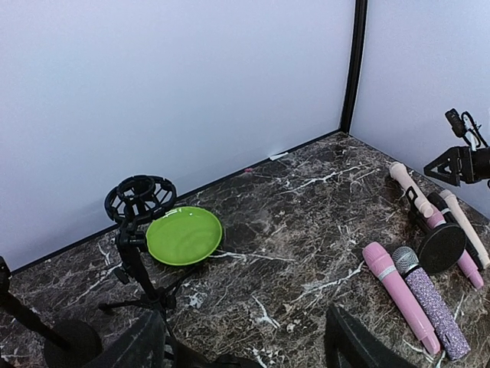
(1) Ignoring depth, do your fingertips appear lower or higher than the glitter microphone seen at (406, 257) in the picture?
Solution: Lower.
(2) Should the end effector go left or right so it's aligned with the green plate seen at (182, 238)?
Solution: Left.
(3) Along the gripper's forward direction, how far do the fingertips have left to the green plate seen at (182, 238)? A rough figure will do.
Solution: 35cm.
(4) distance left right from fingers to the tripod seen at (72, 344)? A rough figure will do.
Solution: 26cm to the left.
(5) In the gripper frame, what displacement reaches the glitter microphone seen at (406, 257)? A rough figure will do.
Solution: 30cm to the right / 19cm down / 25cm forward.
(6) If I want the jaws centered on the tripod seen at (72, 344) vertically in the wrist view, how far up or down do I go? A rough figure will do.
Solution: 26cm down.
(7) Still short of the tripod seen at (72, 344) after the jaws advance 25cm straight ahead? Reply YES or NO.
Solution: NO.
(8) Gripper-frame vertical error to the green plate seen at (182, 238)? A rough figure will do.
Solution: 21cm down.
